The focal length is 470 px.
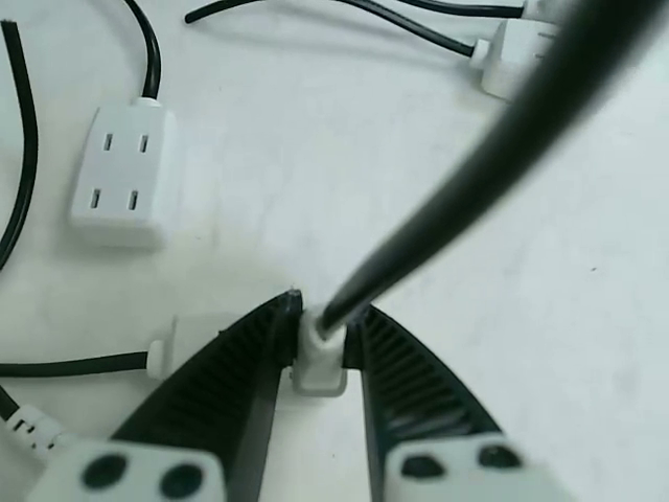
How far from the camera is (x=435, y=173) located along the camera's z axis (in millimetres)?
186

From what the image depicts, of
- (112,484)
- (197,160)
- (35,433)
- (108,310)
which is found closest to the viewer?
(112,484)

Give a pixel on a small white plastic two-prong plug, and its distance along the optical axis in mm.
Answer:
(318, 365), 123 mm

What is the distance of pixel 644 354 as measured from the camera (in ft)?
0.545

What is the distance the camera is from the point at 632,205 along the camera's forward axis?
186 millimetres

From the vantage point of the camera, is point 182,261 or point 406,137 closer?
point 182,261

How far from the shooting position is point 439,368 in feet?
0.337

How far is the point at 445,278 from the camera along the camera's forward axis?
171mm

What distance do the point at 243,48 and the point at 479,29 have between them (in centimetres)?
10.5

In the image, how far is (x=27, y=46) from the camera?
0.194 meters

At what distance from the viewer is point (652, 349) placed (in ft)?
0.547

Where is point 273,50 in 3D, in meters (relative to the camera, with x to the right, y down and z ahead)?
(-0.031, -0.085, 0.201)

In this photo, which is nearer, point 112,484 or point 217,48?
point 112,484

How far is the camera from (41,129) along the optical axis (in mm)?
181

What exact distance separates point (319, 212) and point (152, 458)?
11.6cm

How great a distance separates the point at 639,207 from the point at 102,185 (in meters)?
0.197

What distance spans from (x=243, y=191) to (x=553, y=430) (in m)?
0.136

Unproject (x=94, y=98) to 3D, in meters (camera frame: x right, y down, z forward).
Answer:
(-0.099, -0.060, 0.187)
